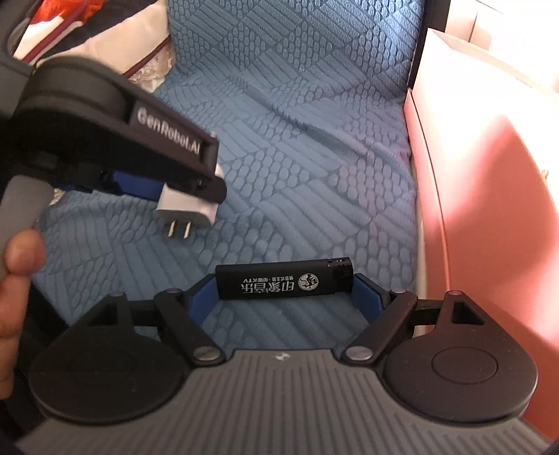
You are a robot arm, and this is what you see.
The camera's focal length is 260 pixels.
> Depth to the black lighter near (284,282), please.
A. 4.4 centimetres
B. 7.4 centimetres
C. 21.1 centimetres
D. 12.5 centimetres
D. 12.5 centimetres
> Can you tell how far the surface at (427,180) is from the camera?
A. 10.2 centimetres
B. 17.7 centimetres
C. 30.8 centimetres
B. 17.7 centimetres
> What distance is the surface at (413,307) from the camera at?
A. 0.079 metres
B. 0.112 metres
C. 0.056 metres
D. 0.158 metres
A. 0.079 metres
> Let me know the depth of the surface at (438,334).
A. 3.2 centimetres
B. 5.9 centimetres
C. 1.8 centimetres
B. 5.9 centimetres
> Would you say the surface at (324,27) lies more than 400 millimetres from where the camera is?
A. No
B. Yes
A. No
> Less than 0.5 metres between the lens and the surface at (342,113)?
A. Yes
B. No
A. Yes
